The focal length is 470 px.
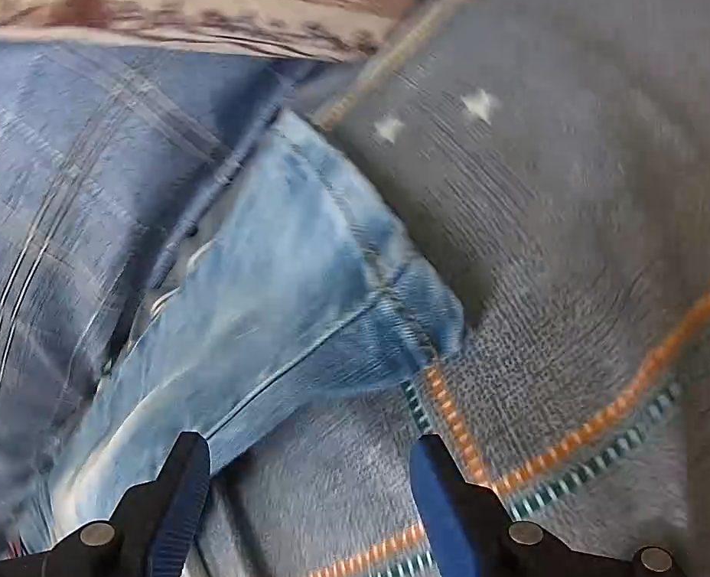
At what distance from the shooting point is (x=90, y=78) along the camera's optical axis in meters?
0.26

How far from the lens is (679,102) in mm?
103

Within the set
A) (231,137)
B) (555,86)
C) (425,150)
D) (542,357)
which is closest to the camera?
(542,357)

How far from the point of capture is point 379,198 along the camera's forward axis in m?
0.17

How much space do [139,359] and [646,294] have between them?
264mm

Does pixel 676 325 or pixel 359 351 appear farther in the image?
pixel 359 351

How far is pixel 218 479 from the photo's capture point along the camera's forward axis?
17.6 cm

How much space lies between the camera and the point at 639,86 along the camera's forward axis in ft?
0.37

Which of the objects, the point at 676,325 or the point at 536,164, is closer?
the point at 676,325

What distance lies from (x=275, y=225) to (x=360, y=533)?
0.13 meters

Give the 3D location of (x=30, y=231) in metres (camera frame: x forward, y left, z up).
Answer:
(0.299, 0.249, 0.048)

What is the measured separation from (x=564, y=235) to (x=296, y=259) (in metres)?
0.10

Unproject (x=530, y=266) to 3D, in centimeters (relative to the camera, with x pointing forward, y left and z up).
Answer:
(12.3, -4.8, 0.6)

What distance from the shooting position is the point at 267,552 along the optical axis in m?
0.15

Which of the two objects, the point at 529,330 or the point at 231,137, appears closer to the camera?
the point at 529,330

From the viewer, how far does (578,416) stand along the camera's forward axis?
0.332 feet

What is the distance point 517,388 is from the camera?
114mm

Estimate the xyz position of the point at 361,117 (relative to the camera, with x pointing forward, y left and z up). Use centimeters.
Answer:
(19.3, -0.4, 7.4)

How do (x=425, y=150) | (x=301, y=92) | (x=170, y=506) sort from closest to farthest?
(x=170, y=506), (x=425, y=150), (x=301, y=92)

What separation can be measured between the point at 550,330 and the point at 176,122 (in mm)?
277

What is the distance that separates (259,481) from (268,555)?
29 millimetres

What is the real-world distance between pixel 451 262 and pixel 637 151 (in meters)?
0.07

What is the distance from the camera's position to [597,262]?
0.362ft
